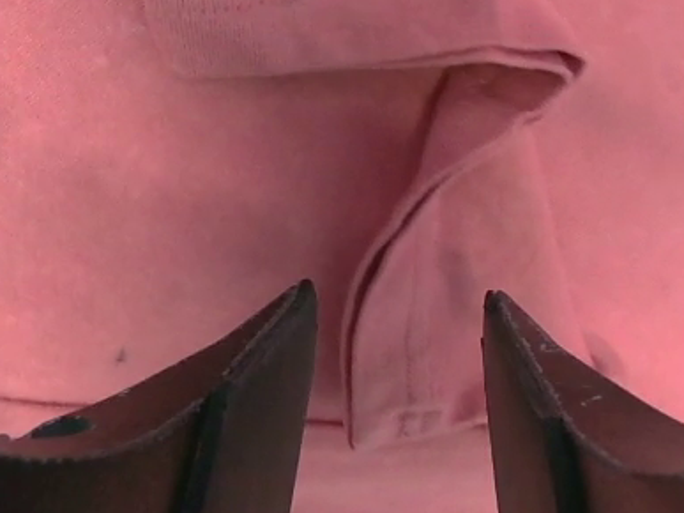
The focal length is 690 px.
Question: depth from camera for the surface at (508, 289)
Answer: Roughly 18 centimetres

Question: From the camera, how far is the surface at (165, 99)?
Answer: Roughly 14 centimetres

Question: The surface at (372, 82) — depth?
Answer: Roughly 15 centimetres

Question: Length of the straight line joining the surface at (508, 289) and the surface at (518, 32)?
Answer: Roughly 7 centimetres

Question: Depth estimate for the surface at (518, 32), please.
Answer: Roughly 14 centimetres

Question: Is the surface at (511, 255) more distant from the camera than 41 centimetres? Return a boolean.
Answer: False

